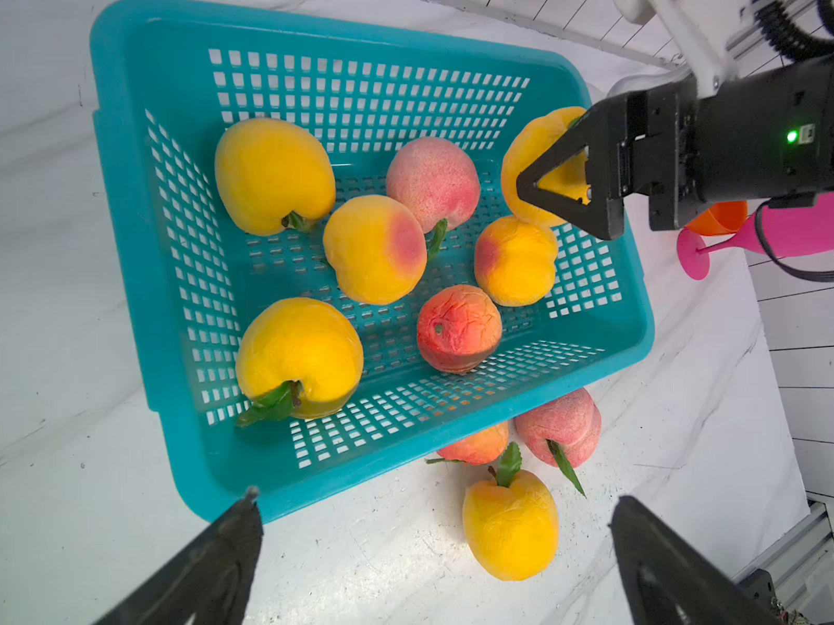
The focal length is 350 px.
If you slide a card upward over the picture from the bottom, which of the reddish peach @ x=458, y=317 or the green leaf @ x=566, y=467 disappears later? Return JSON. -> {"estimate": "the reddish peach"}
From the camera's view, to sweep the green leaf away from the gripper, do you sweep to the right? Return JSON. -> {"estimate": "yes"}
